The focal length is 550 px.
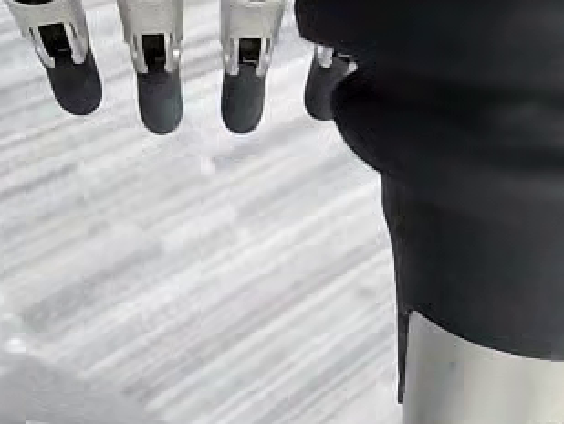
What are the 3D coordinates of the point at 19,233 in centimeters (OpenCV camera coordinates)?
(-25.6, 2.0, 51.1)

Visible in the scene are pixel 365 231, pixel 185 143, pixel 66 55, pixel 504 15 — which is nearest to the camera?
pixel 504 15

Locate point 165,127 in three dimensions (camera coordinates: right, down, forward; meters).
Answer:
(-0.042, -0.030, 0.195)

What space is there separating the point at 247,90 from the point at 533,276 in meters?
0.132

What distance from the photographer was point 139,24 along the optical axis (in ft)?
0.513

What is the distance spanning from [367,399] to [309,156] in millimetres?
325

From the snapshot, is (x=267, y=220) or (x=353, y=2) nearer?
(x=353, y=2)

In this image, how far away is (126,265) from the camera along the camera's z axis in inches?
22.22

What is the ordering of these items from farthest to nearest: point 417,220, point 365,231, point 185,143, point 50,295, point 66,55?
point 365,231 > point 185,143 > point 50,295 > point 66,55 > point 417,220

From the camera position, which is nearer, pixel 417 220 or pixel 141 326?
pixel 417 220

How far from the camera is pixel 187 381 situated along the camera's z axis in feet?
1.912

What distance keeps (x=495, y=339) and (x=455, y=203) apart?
2.1cm

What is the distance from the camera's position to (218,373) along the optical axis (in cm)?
60.5

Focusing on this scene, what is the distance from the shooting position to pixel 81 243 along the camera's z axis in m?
0.542

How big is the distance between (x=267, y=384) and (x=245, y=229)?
184mm

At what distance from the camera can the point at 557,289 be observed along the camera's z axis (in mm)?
68

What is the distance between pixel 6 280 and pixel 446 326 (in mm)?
512

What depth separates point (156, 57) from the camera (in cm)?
17.0

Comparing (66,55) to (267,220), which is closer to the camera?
(66,55)

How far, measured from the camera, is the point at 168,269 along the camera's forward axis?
59.1 centimetres

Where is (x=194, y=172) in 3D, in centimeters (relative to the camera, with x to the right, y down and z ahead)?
(-10.1, -4.4, 62.6)

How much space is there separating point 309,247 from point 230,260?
0.113 m

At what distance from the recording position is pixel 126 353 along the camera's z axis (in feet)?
1.807
